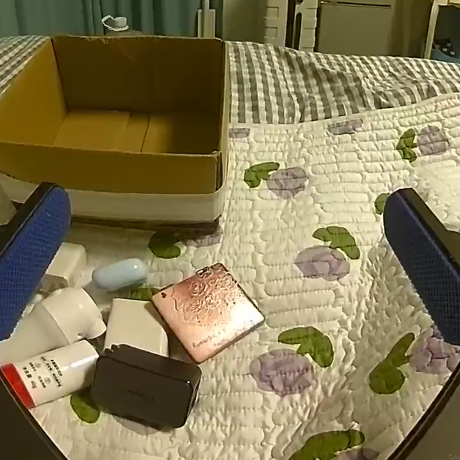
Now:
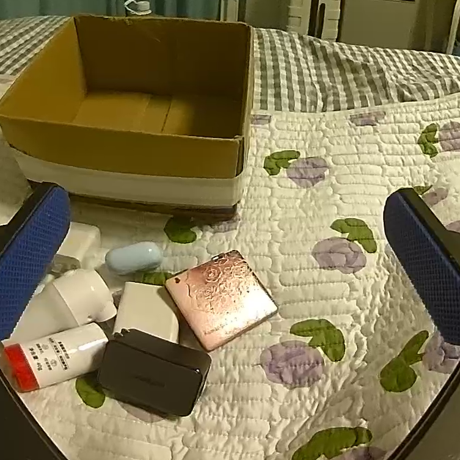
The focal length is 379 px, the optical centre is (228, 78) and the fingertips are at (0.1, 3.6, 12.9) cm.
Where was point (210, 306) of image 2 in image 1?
[197, 319]
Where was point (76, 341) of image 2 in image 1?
[68, 358]
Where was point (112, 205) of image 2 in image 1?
[96, 223]
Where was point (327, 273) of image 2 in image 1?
[312, 281]
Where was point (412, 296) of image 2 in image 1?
[398, 300]
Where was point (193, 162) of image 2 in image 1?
[173, 178]
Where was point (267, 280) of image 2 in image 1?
[253, 291]
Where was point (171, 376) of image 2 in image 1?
[162, 389]
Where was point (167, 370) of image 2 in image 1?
[158, 383]
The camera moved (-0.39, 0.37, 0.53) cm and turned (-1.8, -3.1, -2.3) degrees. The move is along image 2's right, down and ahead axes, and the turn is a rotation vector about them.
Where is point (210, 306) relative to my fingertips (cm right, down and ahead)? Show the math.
Match in image 1: (197, 319)
Lens distortion: too large to triangulate
Estimated depth ≈ 24.9 cm
Right of the camera ≈ -1.3 cm
Down from the camera ≈ 17.4 cm
Offset = (right, down, depth) − fingertips = (-1.3, 17.4, 24.9) − (0.1, 3.6, 12.9) = (-1.4, 13.8, 12.0) cm
Is that point where the fingertips would close? no
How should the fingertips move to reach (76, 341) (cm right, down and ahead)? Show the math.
Match in image 1: (68, 358)
Lens distortion: too large to triangulate
Estimated depth ≈ 20.2 cm
Right of the camera ≈ -10.6 cm
Down from the camera ≈ 18.5 cm
Offset = (right, down, depth) − fingertips = (-10.6, 18.5, 20.2) − (0.1, 3.6, 12.9) = (-10.7, 14.9, 7.3) cm
Is that point where the fingertips would close? no
